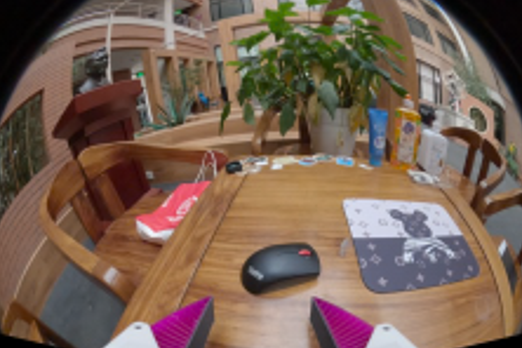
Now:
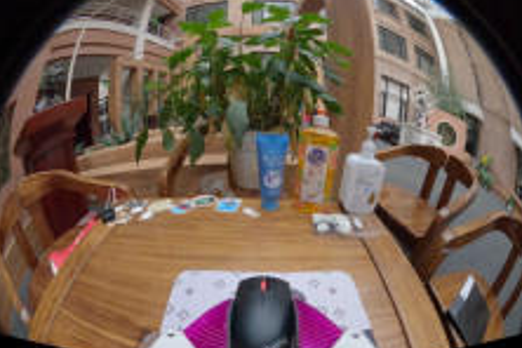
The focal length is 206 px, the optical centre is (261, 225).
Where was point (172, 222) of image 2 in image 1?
[308, 170]
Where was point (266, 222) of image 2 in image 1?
[379, 173]
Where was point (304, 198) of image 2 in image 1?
[400, 158]
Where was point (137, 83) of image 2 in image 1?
[174, 71]
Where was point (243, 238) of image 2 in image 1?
[371, 182]
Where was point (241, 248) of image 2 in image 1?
[374, 187]
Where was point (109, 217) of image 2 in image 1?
[236, 168]
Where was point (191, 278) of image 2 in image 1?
[353, 203]
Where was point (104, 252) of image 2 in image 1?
[251, 193]
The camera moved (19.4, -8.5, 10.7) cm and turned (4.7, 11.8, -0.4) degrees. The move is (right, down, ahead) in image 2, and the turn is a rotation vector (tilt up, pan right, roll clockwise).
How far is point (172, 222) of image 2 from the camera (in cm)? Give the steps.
Same point in image 1: (308, 170)
Lens distortion: too large to triangulate
Estimated depth ≈ 39.8 cm
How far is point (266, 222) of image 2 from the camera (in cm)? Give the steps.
Same point in image 1: (379, 173)
Lens distortion: too large to triangulate
Estimated depth ≈ 40.7 cm
